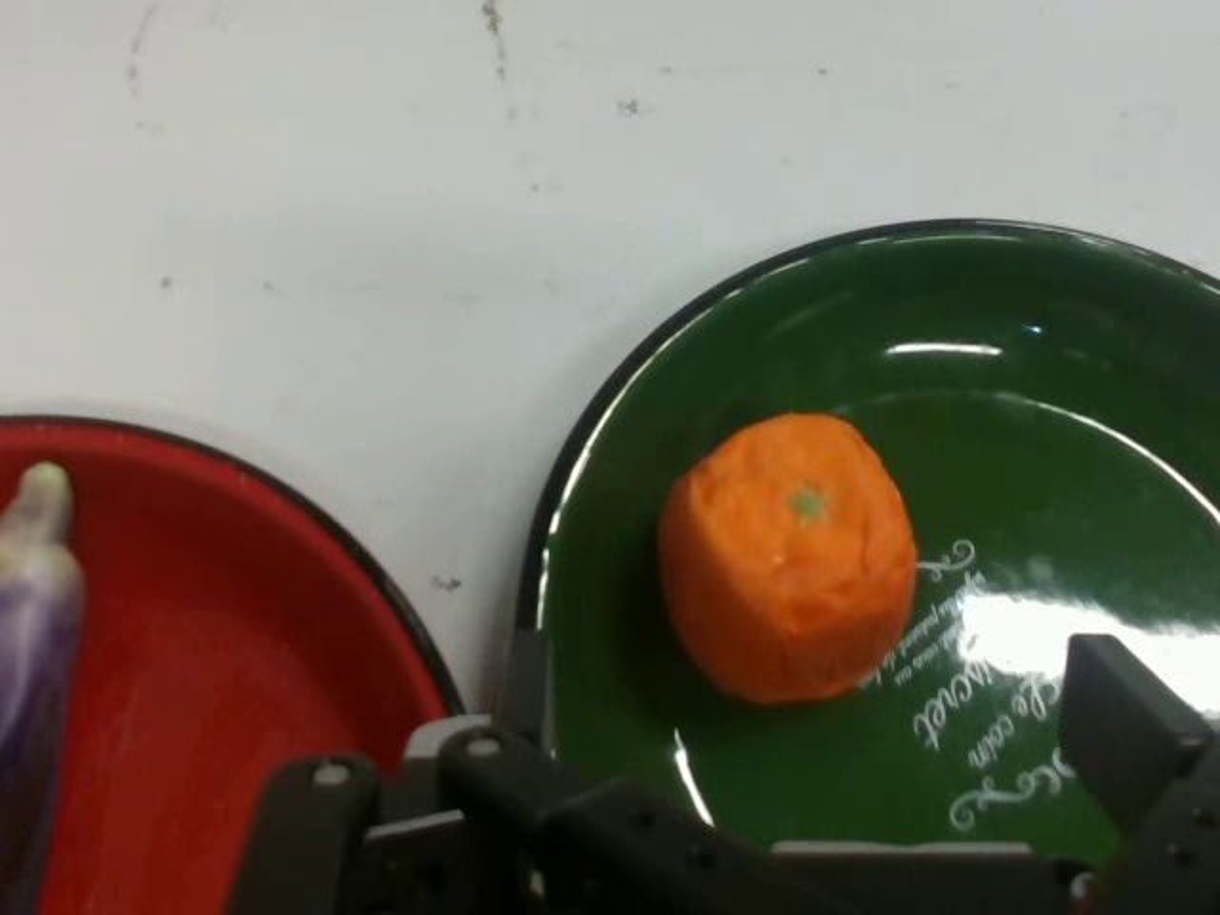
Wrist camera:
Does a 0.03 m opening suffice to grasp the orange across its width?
No.
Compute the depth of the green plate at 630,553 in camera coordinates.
0.284 m.
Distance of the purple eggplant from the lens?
0.262 m.
